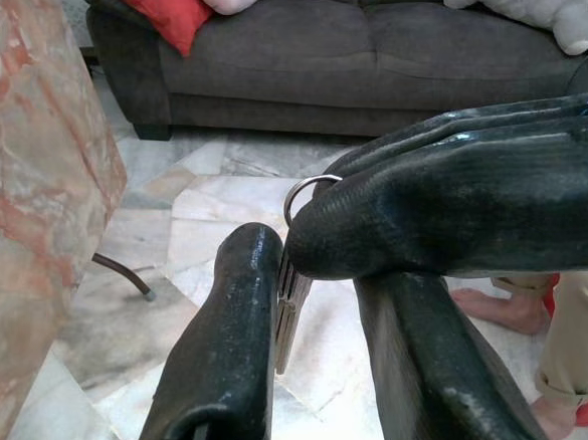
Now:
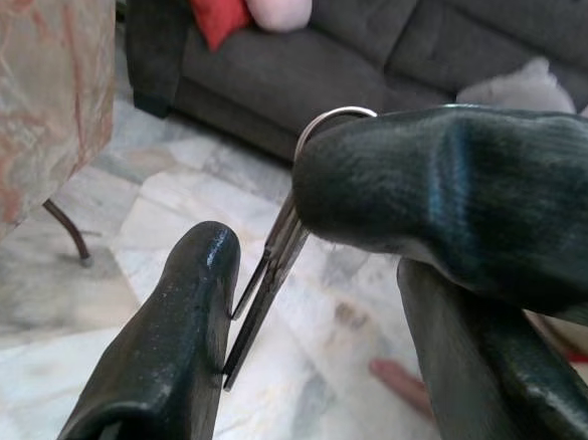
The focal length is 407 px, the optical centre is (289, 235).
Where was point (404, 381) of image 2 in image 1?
[483, 303]
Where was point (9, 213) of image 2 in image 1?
[67, 278]
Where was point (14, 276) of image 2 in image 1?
[95, 330]
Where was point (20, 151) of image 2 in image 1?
[54, 221]
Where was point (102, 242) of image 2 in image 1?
[156, 273]
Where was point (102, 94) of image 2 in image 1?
[103, 142]
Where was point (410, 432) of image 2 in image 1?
[505, 350]
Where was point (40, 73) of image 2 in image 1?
[42, 147]
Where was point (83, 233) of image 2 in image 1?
[137, 271]
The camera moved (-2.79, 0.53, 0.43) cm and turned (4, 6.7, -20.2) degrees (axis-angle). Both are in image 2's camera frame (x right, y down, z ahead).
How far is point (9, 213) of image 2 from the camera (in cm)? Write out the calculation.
Match in image 1: (67, 278)
Lens distortion: small
Without the rotation = (67, 278) rotated by (-4, -6.7, 20.2) degrees = (-6, 216)
Disparity in x = -6 - 9 = -15 px
Pixels from centre = -6 - 289 = -295 px
Depth = (focal length × move right - pixels from centre × move ahead) / disparity = (407 × (-2.79) - (-295) × 0.43) / (-15) = (-1135.53 - (-126.85)) / (-15) = -1008.68 / (-15) = 67.2 cm
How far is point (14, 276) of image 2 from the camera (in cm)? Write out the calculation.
Match in image 1: (95, 330)
Lens distortion: small
Without the rotation = (95, 330) rotated by (-4, -6.7, 20.2) degrees = (2, 279)
Disparity in x = 2 - 14 = -12 px
Pixels from centre = 2 - 289 = -287 px
Depth = (focal length × move right - pixels from centre × move ahead) / disparity = (407 × (-2.79) - (-287) × 0.43) / (-12) = (-1135.53 - (-123.41)) / (-12) = -1012.12 / (-12) = 84.3 cm
